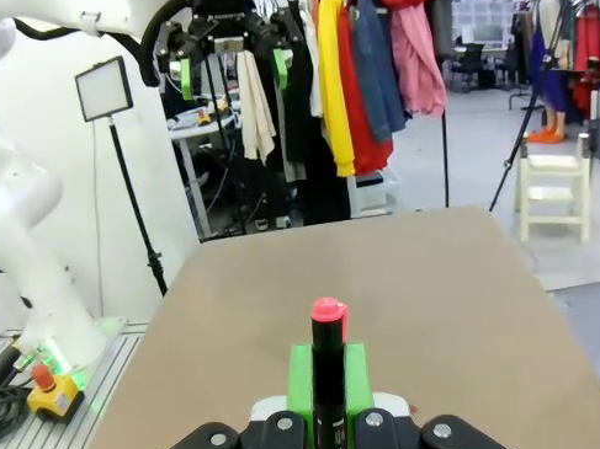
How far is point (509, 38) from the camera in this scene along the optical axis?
5464mm

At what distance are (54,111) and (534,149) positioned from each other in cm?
401.5

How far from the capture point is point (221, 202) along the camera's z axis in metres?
3.71

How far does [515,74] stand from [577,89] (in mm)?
1861

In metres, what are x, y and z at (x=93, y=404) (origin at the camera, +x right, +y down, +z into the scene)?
(-0.382, 0.321, 0.712)

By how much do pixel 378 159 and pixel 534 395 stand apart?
1.52 m

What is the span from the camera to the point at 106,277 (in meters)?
1.68

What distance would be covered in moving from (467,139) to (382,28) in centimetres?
298.9

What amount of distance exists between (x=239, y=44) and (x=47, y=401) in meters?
0.66

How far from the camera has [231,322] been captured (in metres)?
0.65

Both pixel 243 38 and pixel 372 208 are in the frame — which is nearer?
pixel 243 38

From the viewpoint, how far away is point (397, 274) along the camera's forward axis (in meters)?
0.68

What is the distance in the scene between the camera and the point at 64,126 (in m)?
1.46

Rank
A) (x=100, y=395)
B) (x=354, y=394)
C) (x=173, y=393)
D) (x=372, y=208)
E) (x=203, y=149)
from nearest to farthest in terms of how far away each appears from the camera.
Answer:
(x=354, y=394) → (x=173, y=393) → (x=100, y=395) → (x=372, y=208) → (x=203, y=149)

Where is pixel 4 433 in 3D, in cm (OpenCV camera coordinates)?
(-56.6, 38.3, 64.8)

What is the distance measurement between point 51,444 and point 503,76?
641.1 centimetres

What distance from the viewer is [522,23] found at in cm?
473.4

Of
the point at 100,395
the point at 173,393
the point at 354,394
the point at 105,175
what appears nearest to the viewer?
the point at 354,394

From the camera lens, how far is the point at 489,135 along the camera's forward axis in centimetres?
441.0

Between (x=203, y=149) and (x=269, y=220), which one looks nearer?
(x=269, y=220)

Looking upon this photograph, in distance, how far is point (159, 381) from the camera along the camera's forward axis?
55.3 cm

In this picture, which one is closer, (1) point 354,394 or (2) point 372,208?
(1) point 354,394

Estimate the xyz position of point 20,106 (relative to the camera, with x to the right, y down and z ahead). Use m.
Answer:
(-0.981, -0.424, 1.323)
